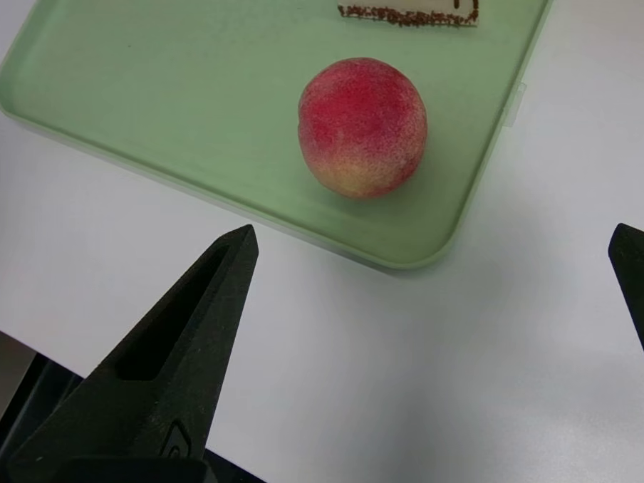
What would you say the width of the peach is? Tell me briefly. I'd put it at 69 mm.
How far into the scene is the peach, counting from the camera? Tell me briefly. 228 mm or so.
